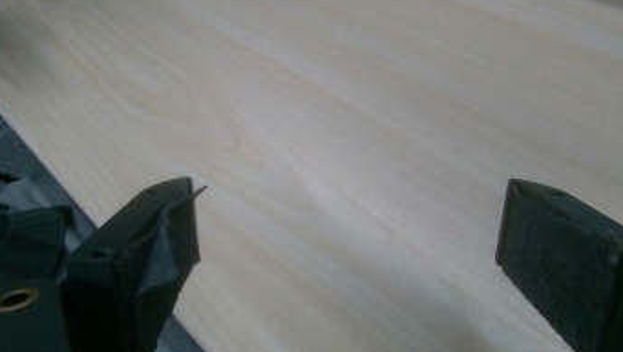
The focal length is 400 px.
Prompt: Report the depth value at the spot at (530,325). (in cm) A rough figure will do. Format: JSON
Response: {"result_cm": 12}

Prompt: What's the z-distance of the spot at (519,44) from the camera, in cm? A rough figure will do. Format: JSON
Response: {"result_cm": 18}

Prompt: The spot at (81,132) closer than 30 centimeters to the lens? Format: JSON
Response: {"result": true}

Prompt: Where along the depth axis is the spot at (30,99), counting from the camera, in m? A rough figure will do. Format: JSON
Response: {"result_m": 0.21}

